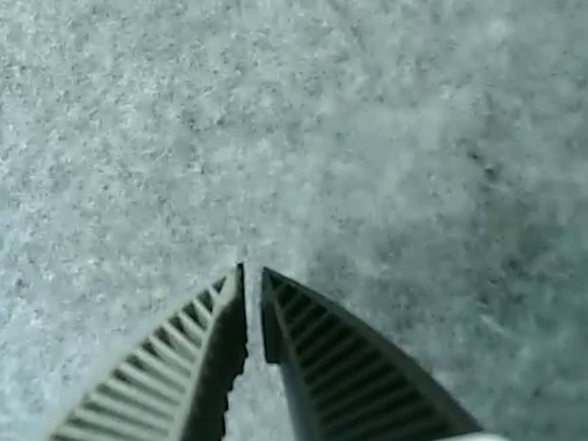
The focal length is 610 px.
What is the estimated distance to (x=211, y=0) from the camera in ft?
0.53

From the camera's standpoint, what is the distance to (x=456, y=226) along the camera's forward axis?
13.8 centimetres

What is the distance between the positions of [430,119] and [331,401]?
76mm

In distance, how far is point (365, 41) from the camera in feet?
0.49

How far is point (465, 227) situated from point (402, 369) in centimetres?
5.2

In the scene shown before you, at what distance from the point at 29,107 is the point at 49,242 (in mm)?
39

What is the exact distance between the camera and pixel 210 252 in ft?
0.50

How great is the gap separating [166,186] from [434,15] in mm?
79

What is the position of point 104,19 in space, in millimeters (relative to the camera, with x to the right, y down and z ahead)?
(-53, -56, 168)

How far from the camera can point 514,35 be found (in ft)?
0.46

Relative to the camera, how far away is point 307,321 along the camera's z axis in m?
0.11

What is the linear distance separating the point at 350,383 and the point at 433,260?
0.168 feet

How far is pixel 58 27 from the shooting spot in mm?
172

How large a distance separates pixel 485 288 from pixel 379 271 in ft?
0.08

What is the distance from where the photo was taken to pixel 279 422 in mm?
142

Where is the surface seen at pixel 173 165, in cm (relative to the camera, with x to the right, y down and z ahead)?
(-3.1, -1.4, 15.8)

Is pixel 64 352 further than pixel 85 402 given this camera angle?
Yes

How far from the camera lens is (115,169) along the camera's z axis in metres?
0.16

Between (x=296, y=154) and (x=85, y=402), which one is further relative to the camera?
(x=296, y=154)

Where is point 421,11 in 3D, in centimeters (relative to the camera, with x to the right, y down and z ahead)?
(3.1, -5.1, 14.6)

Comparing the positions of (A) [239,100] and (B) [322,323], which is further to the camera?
(A) [239,100]
